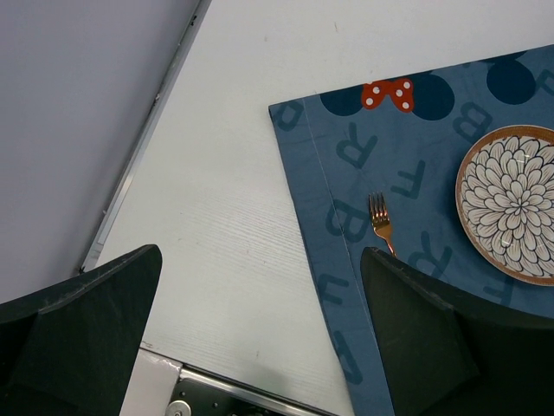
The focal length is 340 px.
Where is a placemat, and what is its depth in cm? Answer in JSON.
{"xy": [395, 136], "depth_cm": 46.2}
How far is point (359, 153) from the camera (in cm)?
45.6
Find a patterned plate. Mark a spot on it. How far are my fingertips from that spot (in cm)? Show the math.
Where the fingertips would meet: pixel (260, 252), depth ≈ 14.9 cm
Patterned plate: pixel (505, 184), depth ≈ 44.5 cm
Forward = object depth - fingertip depth = 44.5 - 14.9 = 29.6 cm
Right of the fingertips ≈ 31.4 cm
Down from the fingertips ≈ -5.6 cm
Distance = √(forward² + right² + down²) = √(29.6² + 31.4² + (-5.6)²) = 43.5 cm
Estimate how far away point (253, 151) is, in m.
0.456
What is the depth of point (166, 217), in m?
0.437
